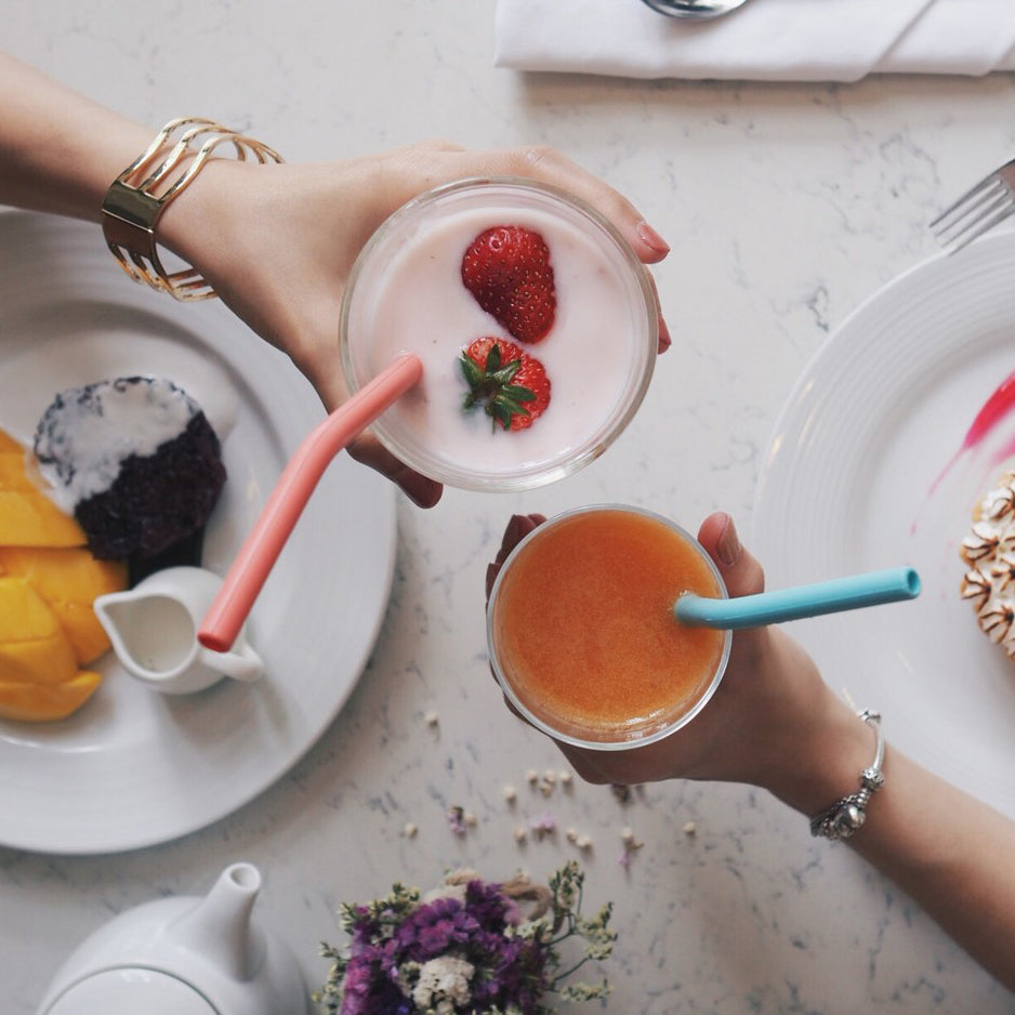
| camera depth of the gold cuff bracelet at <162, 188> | 53.7 centimetres |
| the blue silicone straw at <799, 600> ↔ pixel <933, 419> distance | 17.8 centimetres |
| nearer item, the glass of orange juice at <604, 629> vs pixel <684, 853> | The glass of orange juice at <604, 629> |
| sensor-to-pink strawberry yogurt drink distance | 47.6 centimetres |
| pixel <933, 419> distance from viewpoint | 59.3 centimetres |
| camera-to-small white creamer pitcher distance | 59.8 centimetres |
